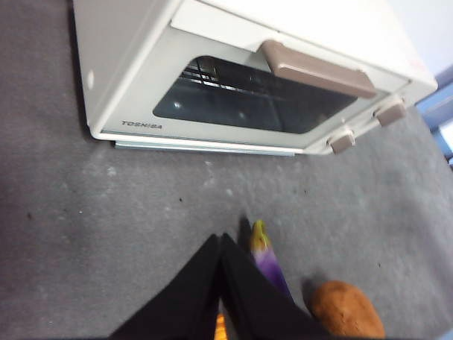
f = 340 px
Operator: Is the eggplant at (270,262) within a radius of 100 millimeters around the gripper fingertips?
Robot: no
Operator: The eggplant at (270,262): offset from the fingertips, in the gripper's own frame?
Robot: right 52 millimeters; down 152 millimeters; forward 191 millimeters
